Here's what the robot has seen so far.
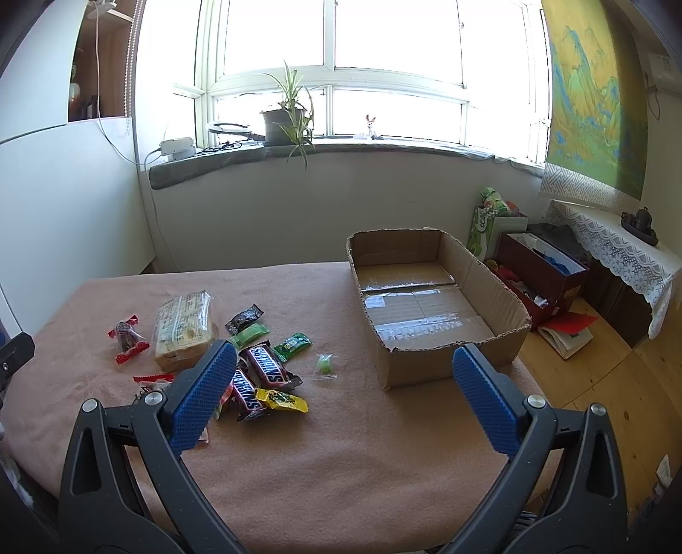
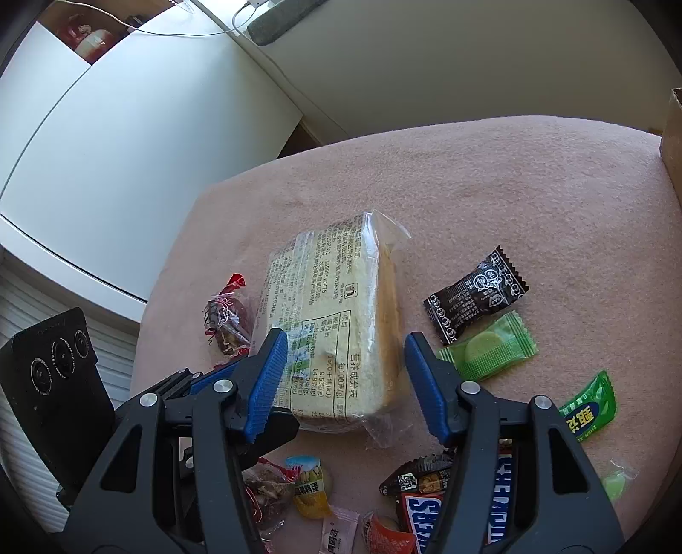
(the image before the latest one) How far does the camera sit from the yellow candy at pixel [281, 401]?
20.0 centimetres
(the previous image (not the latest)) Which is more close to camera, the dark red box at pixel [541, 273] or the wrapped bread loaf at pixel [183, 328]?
the wrapped bread loaf
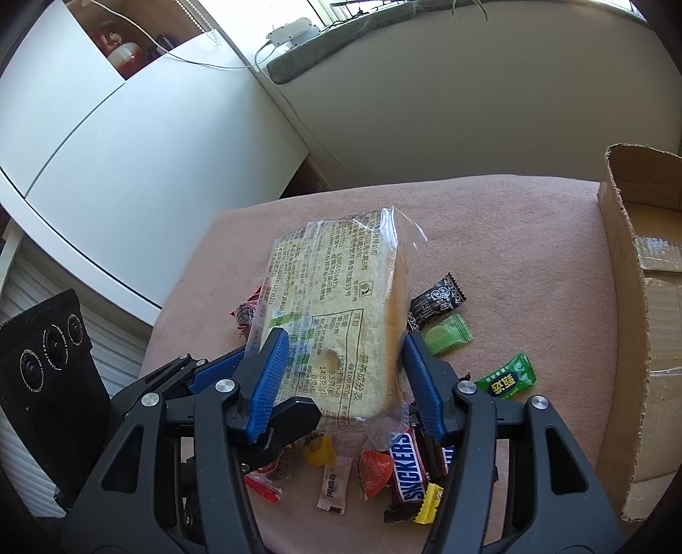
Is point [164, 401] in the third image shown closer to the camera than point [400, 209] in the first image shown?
yes
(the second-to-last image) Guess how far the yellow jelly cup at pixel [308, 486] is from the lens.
9.8 centimetres
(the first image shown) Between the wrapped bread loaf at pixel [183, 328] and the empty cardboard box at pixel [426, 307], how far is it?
31.3 centimetres
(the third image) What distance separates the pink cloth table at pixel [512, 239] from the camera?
18.8 centimetres
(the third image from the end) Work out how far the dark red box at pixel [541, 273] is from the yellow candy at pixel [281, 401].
78.5 centimetres
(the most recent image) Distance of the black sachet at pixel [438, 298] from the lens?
19.0 centimetres
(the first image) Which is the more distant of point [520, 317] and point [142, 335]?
point [142, 335]
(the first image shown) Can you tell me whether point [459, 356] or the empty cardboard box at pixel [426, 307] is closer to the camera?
point [459, 356]
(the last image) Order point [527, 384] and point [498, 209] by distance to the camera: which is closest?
point [527, 384]
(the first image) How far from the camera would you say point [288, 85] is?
65.0 centimetres
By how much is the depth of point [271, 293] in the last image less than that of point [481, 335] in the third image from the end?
14.2 centimetres
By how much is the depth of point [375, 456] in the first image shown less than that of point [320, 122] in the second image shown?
49.6 centimetres
